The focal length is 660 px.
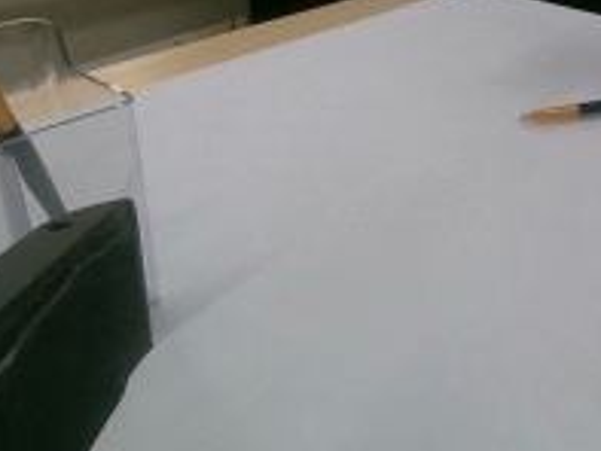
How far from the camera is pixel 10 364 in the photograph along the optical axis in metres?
0.067

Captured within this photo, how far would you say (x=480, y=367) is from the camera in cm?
23.9

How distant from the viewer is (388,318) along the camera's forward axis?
0.262 metres

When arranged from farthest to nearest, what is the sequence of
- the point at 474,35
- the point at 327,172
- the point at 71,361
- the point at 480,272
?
the point at 474,35 > the point at 327,172 > the point at 480,272 > the point at 71,361

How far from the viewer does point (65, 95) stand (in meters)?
0.247

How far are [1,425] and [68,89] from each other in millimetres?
199

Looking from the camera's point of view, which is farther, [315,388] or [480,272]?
[480,272]

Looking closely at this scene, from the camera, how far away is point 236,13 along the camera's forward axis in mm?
1997

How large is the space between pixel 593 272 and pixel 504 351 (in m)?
0.069

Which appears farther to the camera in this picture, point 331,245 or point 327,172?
point 327,172

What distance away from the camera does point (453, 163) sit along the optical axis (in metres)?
0.367

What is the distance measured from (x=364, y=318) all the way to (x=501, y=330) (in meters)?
0.054

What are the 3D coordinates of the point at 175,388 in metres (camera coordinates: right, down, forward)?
(-0.042, 0.055, 0.236)

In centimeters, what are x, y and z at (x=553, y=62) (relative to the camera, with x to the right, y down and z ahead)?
(20.0, -12.9, 49.5)

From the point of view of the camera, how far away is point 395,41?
0.537m

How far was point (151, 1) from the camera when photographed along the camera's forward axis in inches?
69.12

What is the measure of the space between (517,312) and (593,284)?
0.137 ft

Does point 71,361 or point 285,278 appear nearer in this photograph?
point 71,361

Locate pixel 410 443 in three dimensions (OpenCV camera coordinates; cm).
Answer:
(3.6, 7.0, 21.4)

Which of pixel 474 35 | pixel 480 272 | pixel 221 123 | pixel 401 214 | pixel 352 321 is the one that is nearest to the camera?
pixel 352 321

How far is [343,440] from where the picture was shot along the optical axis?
216mm

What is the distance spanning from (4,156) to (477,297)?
18.0cm

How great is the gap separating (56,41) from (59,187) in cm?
6.2
